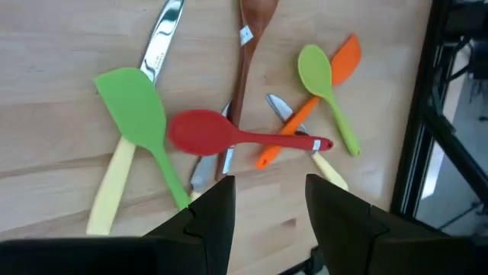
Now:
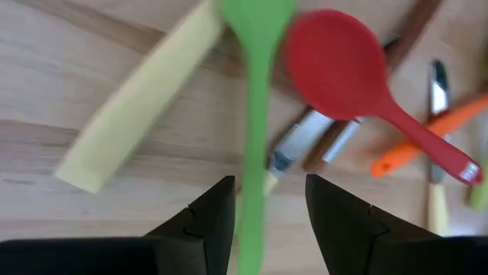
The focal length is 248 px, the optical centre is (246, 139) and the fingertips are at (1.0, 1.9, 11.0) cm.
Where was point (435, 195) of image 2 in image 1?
[318, 162]
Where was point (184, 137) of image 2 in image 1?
[140, 192]
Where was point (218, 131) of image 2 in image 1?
[155, 183]
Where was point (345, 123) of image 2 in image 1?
[225, 151]
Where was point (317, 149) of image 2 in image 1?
[218, 168]
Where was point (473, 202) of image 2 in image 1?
[352, 153]
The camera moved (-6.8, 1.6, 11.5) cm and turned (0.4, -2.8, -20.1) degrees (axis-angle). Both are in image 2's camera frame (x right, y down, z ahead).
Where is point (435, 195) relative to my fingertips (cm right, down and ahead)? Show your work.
Match in image 1: (318, 162)
Lens distortion: small
Corrected for the turn = (318, 162) rotated by (-0.4, 2.8, 20.1) degrees = (318, 190)
Shift in x = 318 − 435 = -117 px
Pixels from centre = 318 − 246 = 72 px
Depth = (focal length × move right − pixels from centre × move ahead) ÷ shift = (248 × (-6.8) − 72 × 11.5) ÷ (-117) = (-1686.4 − 828) ÷ (-117) = -2514.4 ÷ (-117) = 21.5 cm
Right of the camera ≈ 16.6 cm
Down from the camera ≈ 4.9 cm
Offset = (right, down, depth) − fingertips = (16.6, 4.9, 21.5) − (1.0, 1.9, 11.0) = (15.6, 3.0, 10.5) cm
Between the fingers? no
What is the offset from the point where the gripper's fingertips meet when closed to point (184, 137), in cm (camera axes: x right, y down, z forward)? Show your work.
Match in image 1: (140, 192)
Lens distortion: small
Corrected for the turn = (140, 192) rotated by (-0.4, 2.8, 20.1) degrees = (142, 156)
Shift in x = 142 − 184 = -42 px
Pixels from centre = 142 − 246 = -104 px
Depth = (focal length × move right − pixels from centre × move ahead) ÷ shift = (248 × (-6.8) − (-104) × 11.5) ÷ (-42) = (-1686.4 − (-1196)) ÷ (-42) = -490.4 ÷ (-42) = 11.7 cm
Right of the camera = (x − centre x) × depth ÷ focal length = (184 − 246) × 11.7 ÷ 248 = -2.9 cm
Down from the camera = (y − centre y) × depth ÷ focal length = (137 − 139) × 11.7 ÷ 248 = -0.1 cm
Offset = (right, down, depth) − fingertips = (-2.9, -0.1, 11.7) − (1.0, 1.9, 11.0) = (-3.9, -2.0, 0.7) cm
Between the fingers? maybe
